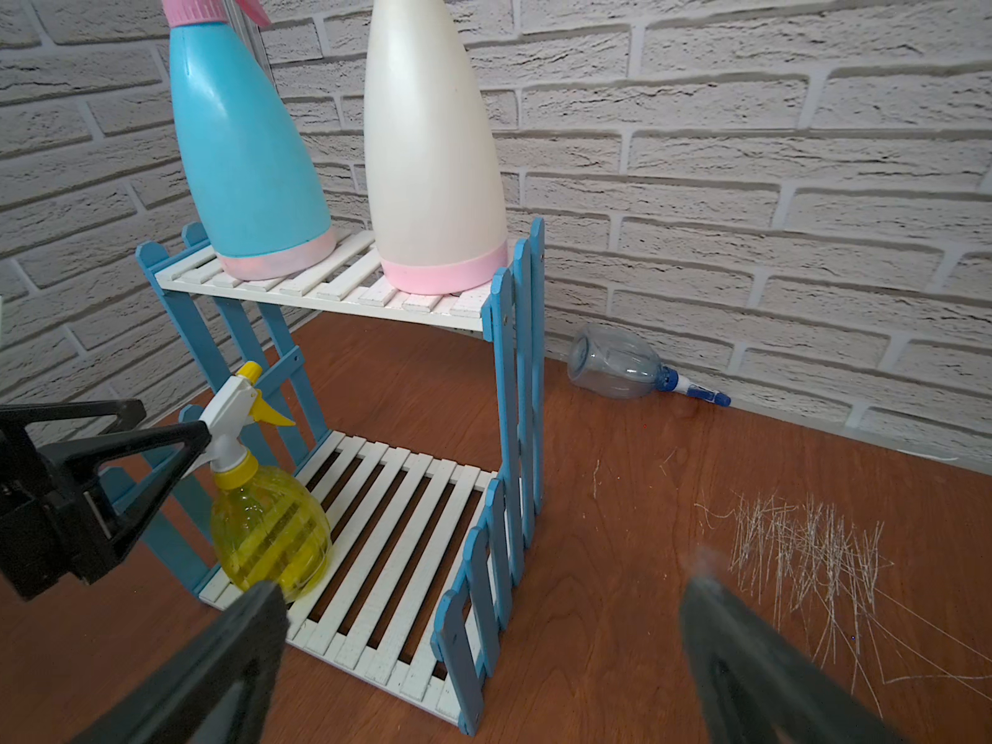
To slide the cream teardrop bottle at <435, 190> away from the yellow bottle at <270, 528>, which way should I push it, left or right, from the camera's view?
right
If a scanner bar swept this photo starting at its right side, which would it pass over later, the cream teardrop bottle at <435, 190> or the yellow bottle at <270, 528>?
the yellow bottle
